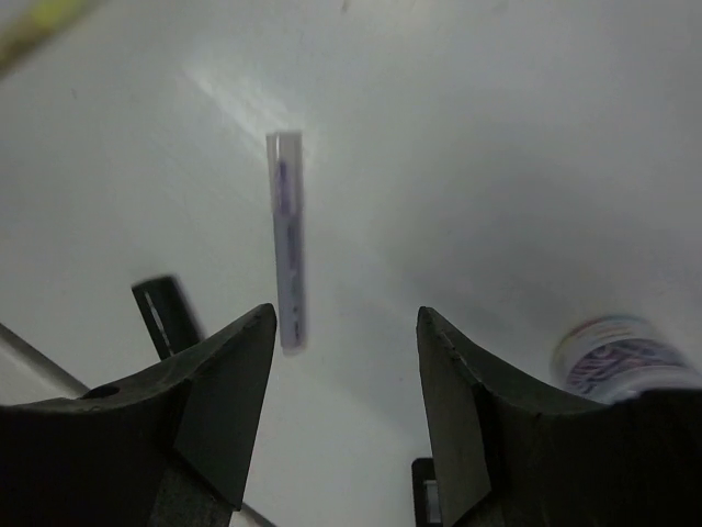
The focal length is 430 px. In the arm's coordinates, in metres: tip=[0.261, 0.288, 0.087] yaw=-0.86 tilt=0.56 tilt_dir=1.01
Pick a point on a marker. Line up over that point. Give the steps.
Marker: pixel (283, 145)
Spot straight below the gripper: (376, 249)
Error right in the image ≈ -0.045 m
Error up in the image ≈ 0.051 m
Image right, in the arm's axes = (cos(yaw), sin(yaw)) = (cos(-0.86), sin(-0.86)) = (0.652, -0.758)
Image up, in the arm's axes = (-sin(yaw), cos(yaw)) = (0.758, 0.652)
Move = error right × image right + error up × image up = -0.045 × (0.652, -0.758) + 0.051 × (0.758, 0.652) = (0.009, 0.067) m
New position = tip + move = (0.261, 0.288) + (0.009, 0.067) = (0.270, 0.355) m
Length of the move = √(0.009² + 0.067²) = 0.068 m
Lined up before the move (within 0.02 m)? 0.068 ≥ 0.02, so no
